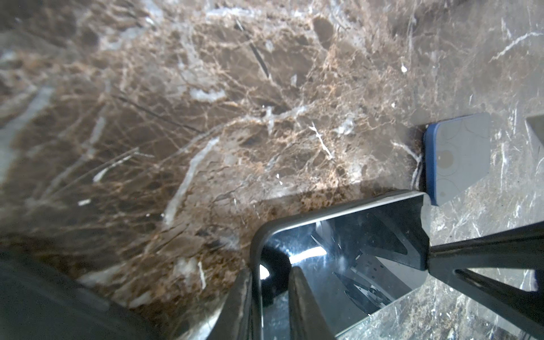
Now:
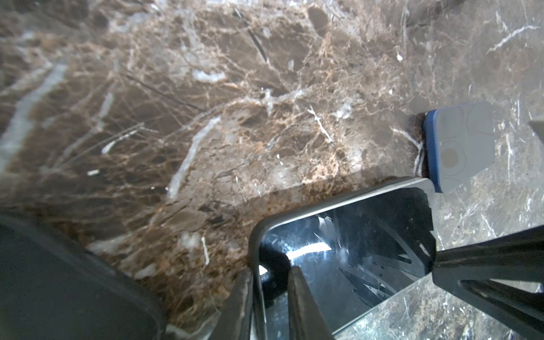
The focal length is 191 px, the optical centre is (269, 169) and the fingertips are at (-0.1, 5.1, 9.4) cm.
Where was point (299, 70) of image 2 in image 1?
[302, 85]
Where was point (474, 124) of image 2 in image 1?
[472, 135]
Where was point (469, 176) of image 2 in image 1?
[464, 187]
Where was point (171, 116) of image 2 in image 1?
[167, 139]
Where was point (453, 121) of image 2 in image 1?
[453, 133]
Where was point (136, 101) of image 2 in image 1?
[130, 124]
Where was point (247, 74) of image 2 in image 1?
[248, 92]
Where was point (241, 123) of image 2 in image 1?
[241, 143]
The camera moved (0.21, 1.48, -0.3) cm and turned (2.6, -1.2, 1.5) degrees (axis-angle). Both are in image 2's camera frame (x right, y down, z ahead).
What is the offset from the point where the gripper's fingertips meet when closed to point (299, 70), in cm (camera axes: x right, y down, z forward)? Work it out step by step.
In image 1: (302, 85)
Lens distortion: small
Corrected for the turn = (302, 85) rotated by (-2.6, 1.2, -1.5) degrees = (303, 94)
Parallax in y = 94 - 70 = 24 px
Pixels from centre = 94 - 169 = -75 px
Depth = (focal length * move down - pixels from centre * move ahead) / parallax = (191 * 1.48 - (-75) * (-0.3)) / 24 = (282.68 - 22.5) / 24 = 260.18 / 24 = 10.8 cm
Right of the camera: about 1.7 cm
Down from the camera: about -5.3 cm
Offset = (right, down, depth) - fingertips = (1.7, -5.3, 10.8) - (-0.1, 5.1, 9.4) = (1.8, -10.4, 1.4) cm
Between the fingers? no
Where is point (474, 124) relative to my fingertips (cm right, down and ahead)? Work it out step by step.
In image 1: (472, 135)
Lens distortion: small, but non-square pixels can throw off triangulation
Estimated depth: about 20.3 cm
Right of the camera: about 21.9 cm
Down from the camera: about -4.5 cm
Offset = (right, down, depth) - fingertips = (21.9, -4.5, 20.3) - (-0.1, 5.1, 9.4) = (22.0, -9.6, 10.9) cm
Between the fingers? no
